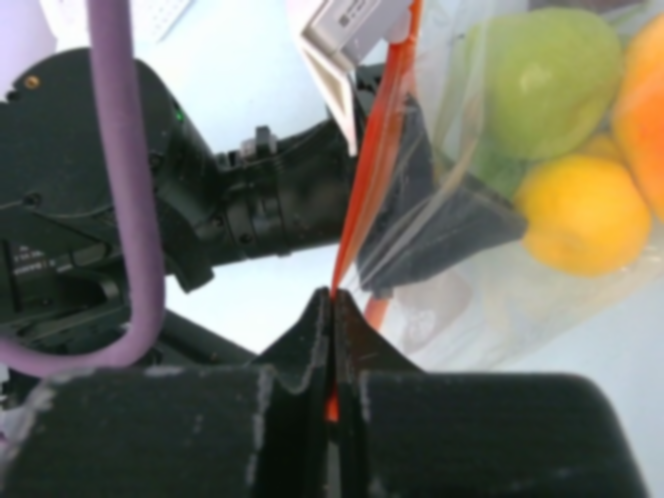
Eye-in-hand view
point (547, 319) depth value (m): 0.277
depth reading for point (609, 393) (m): 0.265
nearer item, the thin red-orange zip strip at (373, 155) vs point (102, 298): thin red-orange zip strip at (373, 155)
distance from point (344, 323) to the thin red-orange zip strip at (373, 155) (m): 0.075
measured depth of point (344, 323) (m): 0.107
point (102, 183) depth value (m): 0.134
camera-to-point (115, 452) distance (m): 0.030
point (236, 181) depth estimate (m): 0.195
